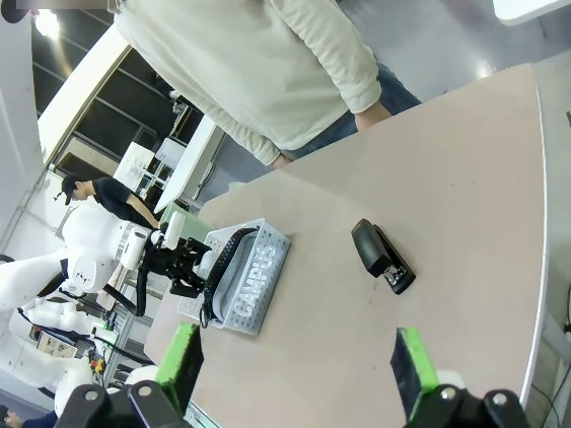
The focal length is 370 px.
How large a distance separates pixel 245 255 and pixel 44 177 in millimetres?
6275

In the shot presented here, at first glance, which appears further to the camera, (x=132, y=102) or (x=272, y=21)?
(x=132, y=102)

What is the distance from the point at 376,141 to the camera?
62.1 cm

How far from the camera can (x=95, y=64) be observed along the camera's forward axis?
5230mm

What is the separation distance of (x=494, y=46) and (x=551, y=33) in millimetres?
349

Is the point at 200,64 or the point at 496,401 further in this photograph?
the point at 200,64

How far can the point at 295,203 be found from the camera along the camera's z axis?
766 mm

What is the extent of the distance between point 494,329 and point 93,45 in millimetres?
6291

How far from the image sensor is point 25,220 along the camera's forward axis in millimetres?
5014

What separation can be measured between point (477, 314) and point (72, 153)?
7042mm

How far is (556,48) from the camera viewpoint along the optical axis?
1.213 m

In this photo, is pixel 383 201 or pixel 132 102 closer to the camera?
pixel 383 201

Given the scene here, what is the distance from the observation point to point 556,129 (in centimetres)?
111.4

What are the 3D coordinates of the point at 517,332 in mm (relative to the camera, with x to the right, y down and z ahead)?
(215, 107, 279)

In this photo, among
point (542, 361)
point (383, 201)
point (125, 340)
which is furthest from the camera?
point (125, 340)

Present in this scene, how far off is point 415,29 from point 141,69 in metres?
4.947

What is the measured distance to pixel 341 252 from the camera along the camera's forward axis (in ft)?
1.842

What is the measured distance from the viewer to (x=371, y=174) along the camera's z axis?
588 mm

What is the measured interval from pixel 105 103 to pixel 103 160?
1.066 metres

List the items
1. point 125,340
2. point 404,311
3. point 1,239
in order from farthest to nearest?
point 1,239 > point 125,340 > point 404,311

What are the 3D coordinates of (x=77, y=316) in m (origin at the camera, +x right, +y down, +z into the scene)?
(-1.390, 0.687, 2.122)

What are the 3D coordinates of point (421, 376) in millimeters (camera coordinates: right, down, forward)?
(42, 49, 99)

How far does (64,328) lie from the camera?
6.769ft
